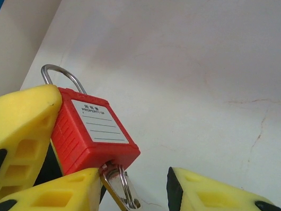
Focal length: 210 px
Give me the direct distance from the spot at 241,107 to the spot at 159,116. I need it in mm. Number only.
96
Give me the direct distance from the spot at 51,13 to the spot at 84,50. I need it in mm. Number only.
349
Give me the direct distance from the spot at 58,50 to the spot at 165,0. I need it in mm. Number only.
327
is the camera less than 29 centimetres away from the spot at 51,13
No.
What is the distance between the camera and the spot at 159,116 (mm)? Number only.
265
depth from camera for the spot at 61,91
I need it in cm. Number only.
10.8
